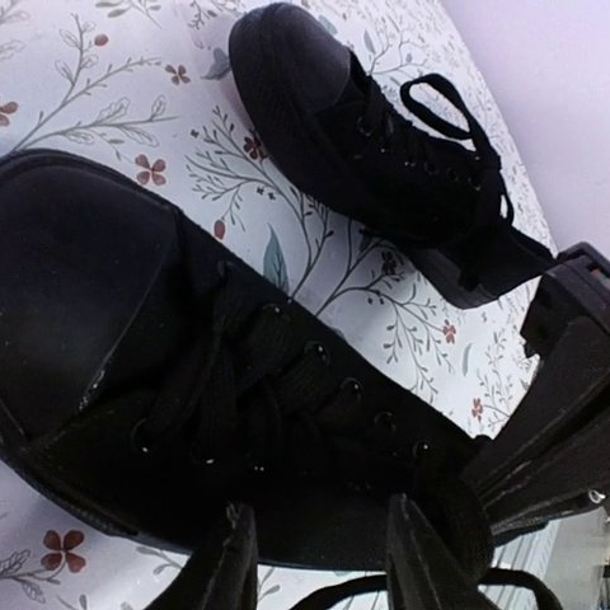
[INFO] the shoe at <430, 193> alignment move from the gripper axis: 2.2 in to the right, 1.7 in up
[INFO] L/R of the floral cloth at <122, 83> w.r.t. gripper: Left
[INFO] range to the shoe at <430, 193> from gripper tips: 6.7 in
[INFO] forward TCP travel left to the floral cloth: 4.2 in
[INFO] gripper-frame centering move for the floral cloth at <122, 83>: 3.1 in to the left, 4.0 in up
